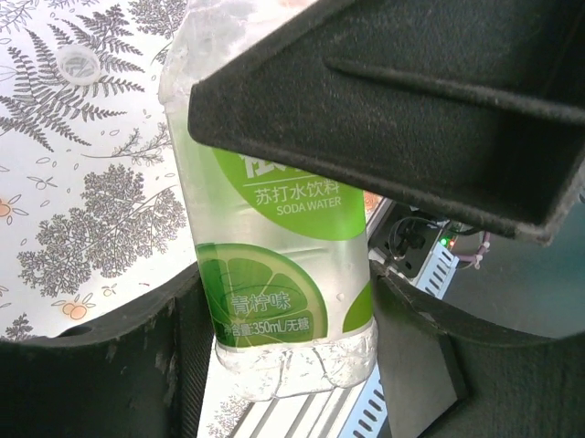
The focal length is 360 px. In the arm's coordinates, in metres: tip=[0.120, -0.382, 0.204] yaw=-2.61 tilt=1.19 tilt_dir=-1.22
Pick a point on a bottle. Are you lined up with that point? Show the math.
Bottle: at (279, 230)
Where the gripper would land if lowered vertically: (292, 264)
Error right in the picture ≈ -0.023 m
Error up in the picture ≈ 0.002 m
Picture right, in the arm's axes = (cos(yaw), sin(yaw)) = (cos(-2.61), sin(-2.61)) = (-0.862, -0.507)
Picture up, in the arm's axes = (-sin(yaw), cos(yaw)) = (0.507, -0.862)
Move = error right * picture right + error up * picture up = -0.023 * (-0.862, -0.507) + 0.002 * (0.507, -0.862) = (0.021, 0.010) m
Target = tip + move = (0.120, -0.382) + (0.021, 0.010) = (0.141, -0.372) m
Length of the move = sqrt(0.021^2 + 0.010^2) = 0.023 m
Lined up (within 0.02 m)? 0.023 >= 0.02, so no
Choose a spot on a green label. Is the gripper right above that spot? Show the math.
Green label: at (317, 207)
Where the gripper would land if lowered vertically: (292, 264)
Error right in the picture ≈ -0.014 m, after correcting for the viewing angle (in raw pixels, the point is right of the landing spot)
Error up in the picture ≈ 0.008 m
Picture right, in the arm's axes = (cos(yaw), sin(yaw)) = (cos(-2.61), sin(-2.61)) = (-0.862, -0.507)
Picture up, in the arm's axes = (-sin(yaw), cos(yaw)) = (0.507, -0.862)
Move = error right * picture right + error up * picture up = -0.014 * (-0.862, -0.507) + 0.008 * (0.507, -0.862) = (0.016, 0.000) m
Target = tip + move = (0.120, -0.382) + (0.016, 0.000) = (0.136, -0.382) m
Length of the move = sqrt(0.016^2 + 0.000^2) = 0.016 m
Lined up (within 0.02 m)? 0.016 < 0.02, so yes
